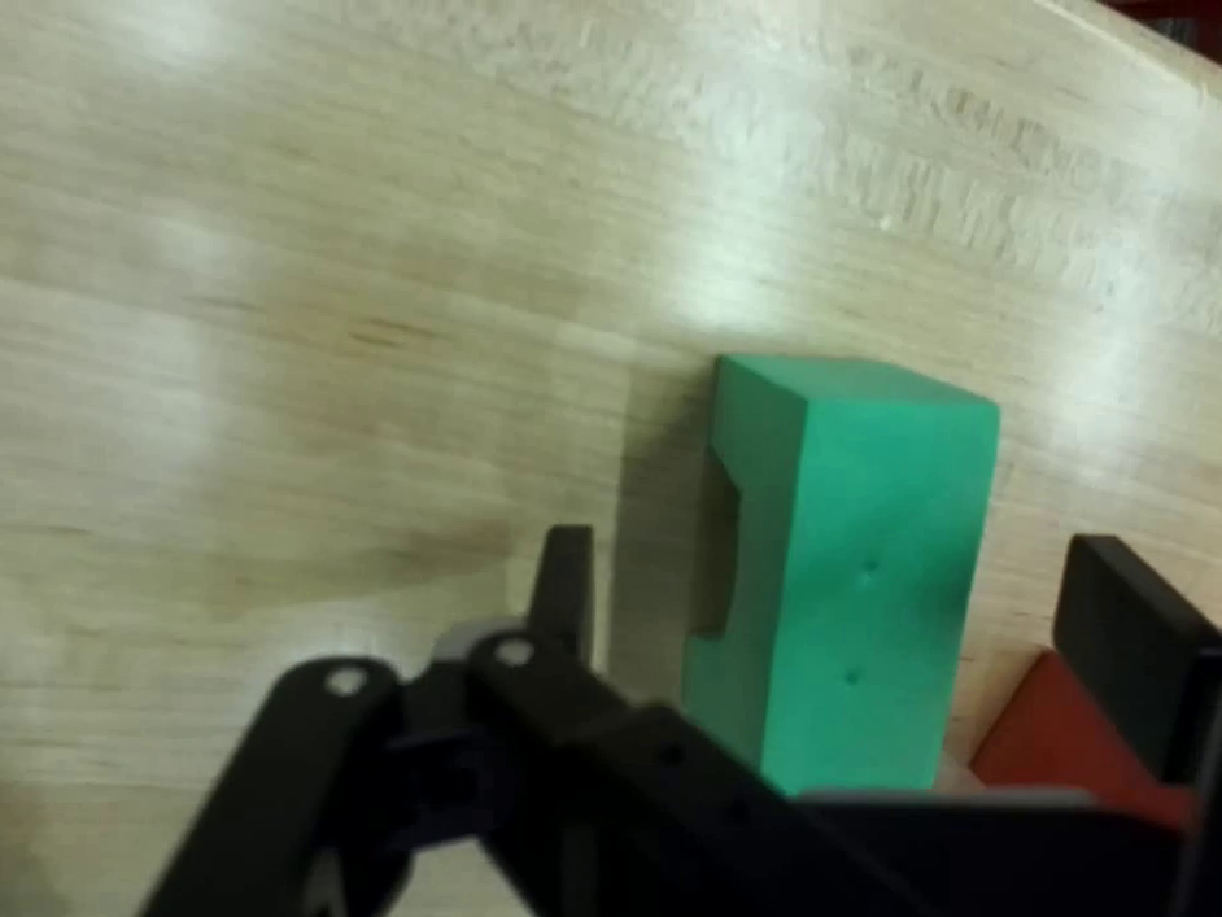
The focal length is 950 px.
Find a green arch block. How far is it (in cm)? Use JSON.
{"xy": [881, 559], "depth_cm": 14.9}
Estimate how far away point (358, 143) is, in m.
0.148
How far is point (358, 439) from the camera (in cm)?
16.2
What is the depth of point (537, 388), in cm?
16.9
